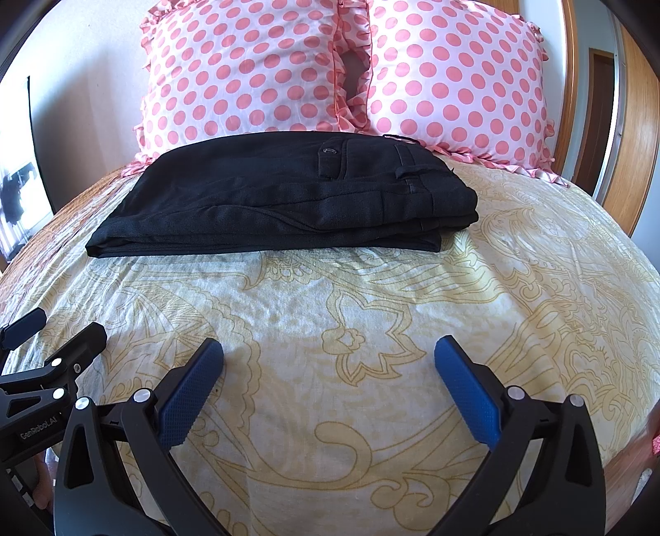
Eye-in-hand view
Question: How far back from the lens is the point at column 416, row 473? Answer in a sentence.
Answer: It's roughly 7.0 centimeters from the lens.

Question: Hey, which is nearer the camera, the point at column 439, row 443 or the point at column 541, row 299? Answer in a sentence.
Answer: That's the point at column 439, row 443.

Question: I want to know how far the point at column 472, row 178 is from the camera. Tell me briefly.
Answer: Close to 30.1 centimeters.

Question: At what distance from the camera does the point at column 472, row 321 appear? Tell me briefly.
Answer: Around 12.5 centimeters.

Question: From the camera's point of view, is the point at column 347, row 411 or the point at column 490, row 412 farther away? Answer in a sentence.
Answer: The point at column 347, row 411 lies farther out.

